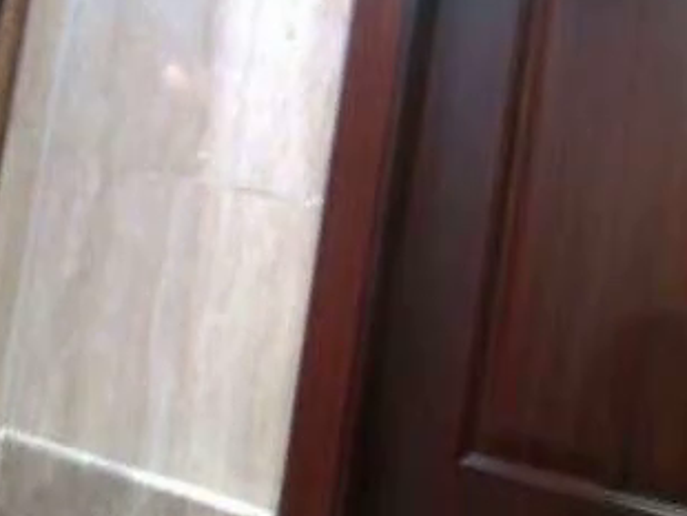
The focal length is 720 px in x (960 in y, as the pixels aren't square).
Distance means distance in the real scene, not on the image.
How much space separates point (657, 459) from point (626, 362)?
0.10m

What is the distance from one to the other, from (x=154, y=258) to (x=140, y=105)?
154 millimetres

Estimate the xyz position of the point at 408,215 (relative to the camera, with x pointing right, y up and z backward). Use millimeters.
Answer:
(90, 41, -977)

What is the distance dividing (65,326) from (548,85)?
0.67 m

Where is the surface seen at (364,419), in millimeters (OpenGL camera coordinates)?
(27, -148, -878)

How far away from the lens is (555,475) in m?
0.88

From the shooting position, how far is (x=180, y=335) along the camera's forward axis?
0.93 metres

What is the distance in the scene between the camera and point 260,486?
87.6cm

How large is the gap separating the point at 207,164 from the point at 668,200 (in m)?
0.59

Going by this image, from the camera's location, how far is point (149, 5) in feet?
3.32

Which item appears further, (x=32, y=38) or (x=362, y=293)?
(x=32, y=38)

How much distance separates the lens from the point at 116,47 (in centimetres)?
101.2

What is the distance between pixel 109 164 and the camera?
989mm

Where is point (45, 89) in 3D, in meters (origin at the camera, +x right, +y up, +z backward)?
(-0.386, 0.162, -1.016)

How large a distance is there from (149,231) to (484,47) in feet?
1.55

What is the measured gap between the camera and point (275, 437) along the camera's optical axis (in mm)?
880

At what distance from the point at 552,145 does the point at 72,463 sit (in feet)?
2.24

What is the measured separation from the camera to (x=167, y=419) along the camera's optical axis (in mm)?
919

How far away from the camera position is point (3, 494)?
94.2 cm
